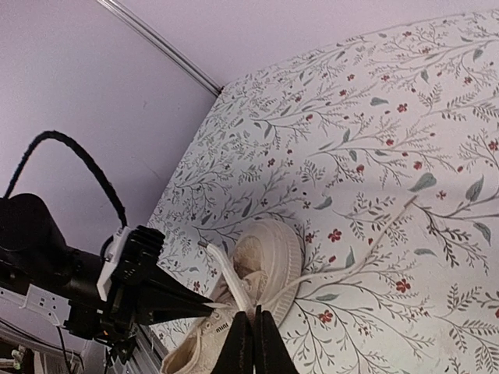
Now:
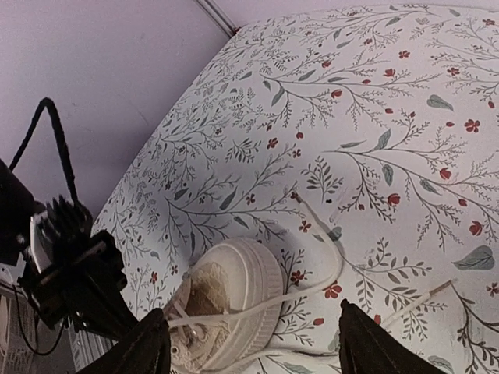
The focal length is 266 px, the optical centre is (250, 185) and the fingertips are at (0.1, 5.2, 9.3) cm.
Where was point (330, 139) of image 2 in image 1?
[311, 147]
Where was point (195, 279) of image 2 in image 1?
[235, 256]
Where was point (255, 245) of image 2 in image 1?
[275, 221]
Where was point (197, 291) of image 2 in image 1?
[239, 266]
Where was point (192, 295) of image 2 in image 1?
[236, 269]
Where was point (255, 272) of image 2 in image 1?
[278, 235]
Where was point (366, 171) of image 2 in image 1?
[338, 159]
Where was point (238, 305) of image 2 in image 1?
[269, 260]
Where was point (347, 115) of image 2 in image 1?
[319, 129]
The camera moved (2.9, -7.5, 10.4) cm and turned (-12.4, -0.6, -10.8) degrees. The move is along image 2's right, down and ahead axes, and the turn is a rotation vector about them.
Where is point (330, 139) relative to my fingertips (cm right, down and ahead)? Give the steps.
Same point in image 1: (311, 147)
Lens distortion: small
Corrected for the turn = (311, 147) rotated by (12.4, 0.6, 10.8) degrees = (329, 99)
Disparity in y = 99 - 139 = -40 px
Pixels from centre = 99 - 185 = -86 px
Depth = (focal length * move down - pixels from centre * move ahead) / disparity = (266 * (-7.5) - (-86) * 10.4) / (-40) = (-1995 - (-894.4)) / (-40) = -1100.6 / (-40) = 27.5 cm
Right of the camera ~ 8.5 cm
Down from the camera ~ -4.9 cm
Offset = (right, down, depth) - fingertips = (8.5, -4.9, 27.5) - (0.1, 5.2, 9.3) = (8.4, -10.1, 18.2) cm
Between the fingers? no
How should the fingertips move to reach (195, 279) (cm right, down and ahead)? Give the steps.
Same point in image 1: (235, 256)
Lens distortion: small
Corrected for the turn = (235, 256) rotated by (12.4, 0.6, 10.8) degrees = (231, 193)
Disparity in y = 193 - 279 = -86 px
Pixels from centre = 193 - 185 = 8 px
Depth = (focal length * move down - pixels from centre * move ahead) / disparity = (266 * (-7.5) - 8 * 10.4) / (-86) = (-1995 - 83.2) / (-86) = -2078.2 / (-86) = 24.2 cm
Right of the camera ~ -5.3 cm
Down from the camera ~ 9.1 cm
Offset = (right, down, depth) - fingertips = (-5.3, 9.1, 24.2) - (0.1, 5.2, 9.3) = (-5.4, 3.9, 14.9) cm
Between the fingers? no
